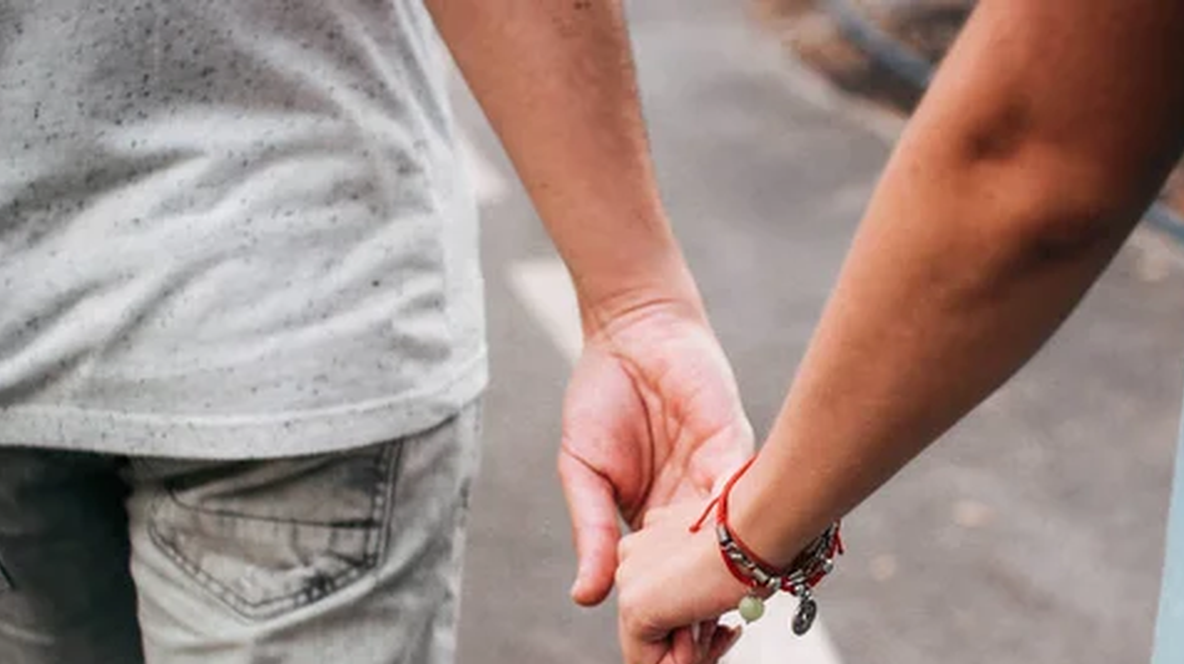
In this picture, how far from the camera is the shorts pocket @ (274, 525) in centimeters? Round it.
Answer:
134 cm
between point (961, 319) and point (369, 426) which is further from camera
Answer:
Point (369, 426)
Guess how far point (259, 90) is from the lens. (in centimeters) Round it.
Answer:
127 cm
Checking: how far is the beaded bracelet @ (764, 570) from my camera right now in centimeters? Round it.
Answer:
121 cm
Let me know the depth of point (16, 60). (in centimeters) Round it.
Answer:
125 cm
